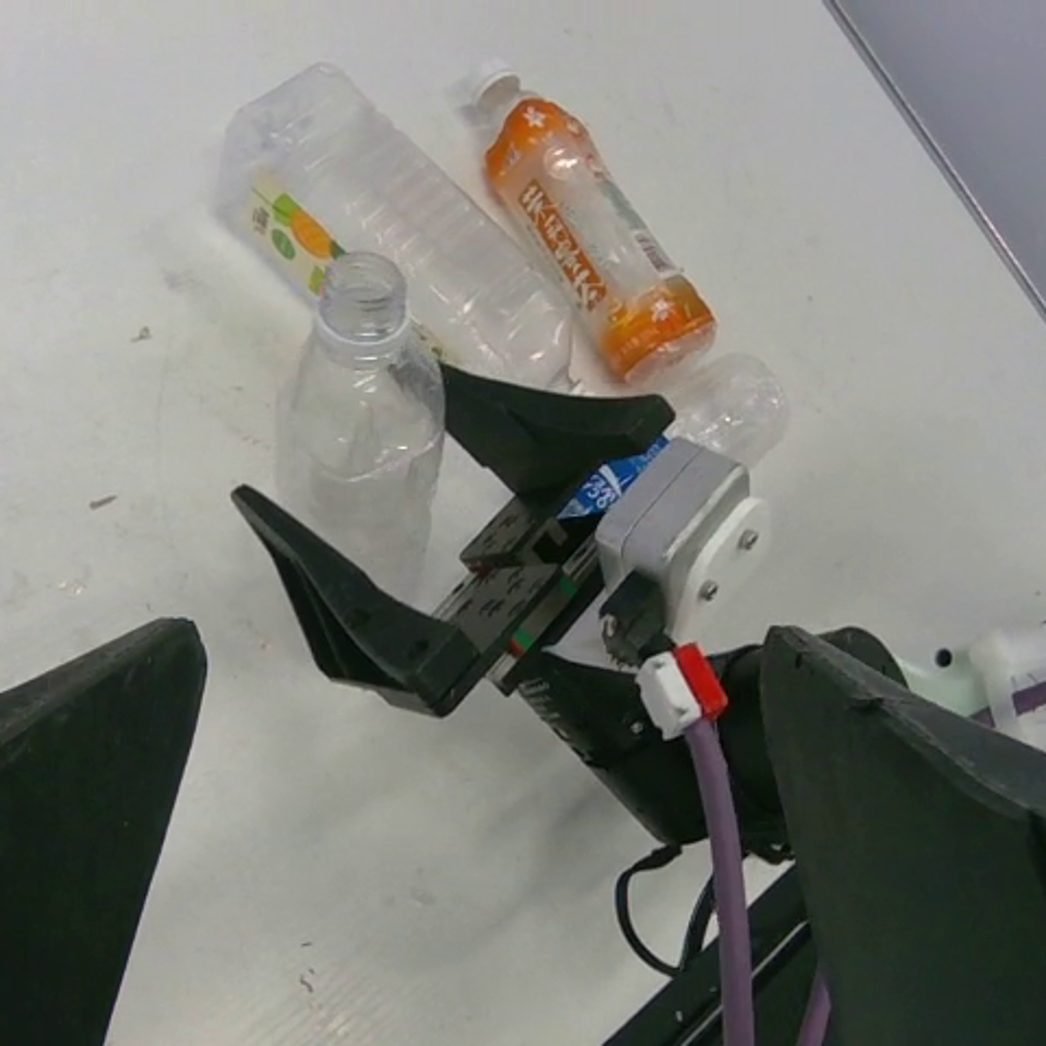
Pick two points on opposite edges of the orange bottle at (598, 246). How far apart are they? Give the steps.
Physical size ≈ 21.8 cm
Opposite edges: (480, 69), (675, 361)
Size in pixels = √((675 - 480)² + (361 - 69)²) = 351 px
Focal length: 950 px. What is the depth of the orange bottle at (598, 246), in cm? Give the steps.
Distance from the camera = focal length × physical size / size in pixels = 950 × 21.8 / 351 = 59.0 cm
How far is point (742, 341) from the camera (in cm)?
63.6
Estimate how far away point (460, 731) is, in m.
0.48
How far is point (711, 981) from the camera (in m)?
0.48
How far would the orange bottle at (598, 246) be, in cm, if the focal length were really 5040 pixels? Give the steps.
Distance from the camera = focal length × physical size / size in pixels = 5040 × 21.8 / 351 = 313.0 cm
